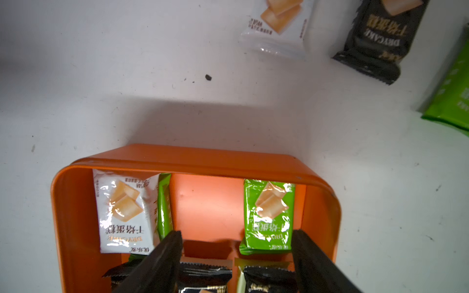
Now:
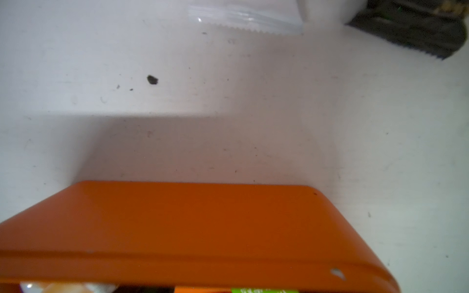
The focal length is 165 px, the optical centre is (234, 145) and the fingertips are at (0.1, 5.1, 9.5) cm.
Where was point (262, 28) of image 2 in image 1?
[281, 54]
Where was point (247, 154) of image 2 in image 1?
[262, 133]
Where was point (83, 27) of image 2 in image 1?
[170, 41]
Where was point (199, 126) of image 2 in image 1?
[233, 111]
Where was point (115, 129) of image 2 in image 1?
[177, 107]
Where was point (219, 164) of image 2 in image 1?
[243, 139]
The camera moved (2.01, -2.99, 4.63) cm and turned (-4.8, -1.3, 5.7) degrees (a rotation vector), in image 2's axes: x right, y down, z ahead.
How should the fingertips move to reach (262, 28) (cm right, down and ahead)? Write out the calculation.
In image 1: (281, 54)
Lens distortion: small
Without the rotation = (281, 54) rotated by (4.8, 1.3, -5.7) degrees = (277, 30)
Disparity in x = 277 - 262 = 15 px
Pixels from centre = 277 - 234 = 43 px
Depth = (focal length · move right - pixels from centre · move ahead) / disparity = (165 · 2.01 - 43 · 4.63) / 15 = (331.65 - 199.09) / 15 = 132.56 / 15 = 8.8 cm
Right of the camera ≈ 1.5 cm
Down from the camera ≈ -5.9 cm
From the fingertips = (right, down, depth) - fingertips = (1.5, -5.9, 8.8) - (0.1, 5.1, 9.5) = (1.4, -11.0, -0.7) cm
Between the fingers? no
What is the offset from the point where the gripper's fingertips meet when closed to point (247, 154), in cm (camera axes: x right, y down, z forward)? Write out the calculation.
In image 1: (262, 133)
Lens distortion: small
Without the rotation = (262, 133) rotated by (4.8, 1.3, -5.7) degrees = (264, 116)
Disparity in y = 116 - 154 = -38 px
Pixels from centre = 116 - 145 = -29 px
Depth = (focal length · move down - pixels from centre · move ahead) / disparity = (165 · (-2.99) - (-29) · 4.63) / (-38) = (-493.35 - (-134.27)) / (-38) = -359.08 / (-38) = 9.4 cm
Right of the camera = (x - centre x) · depth / focal length = (247 - 234) · 9.4 / 165 = 0.7 cm
Down from the camera = (y - centre y) · depth / focal length = (154 - 145) · 9.4 / 165 = 0.5 cm
From the fingertips = (right, down, depth) - fingertips = (0.7, 0.5, 9.4) - (0.1, 5.1, 9.5) = (0.6, -4.6, -0.1) cm
Between the fingers? no
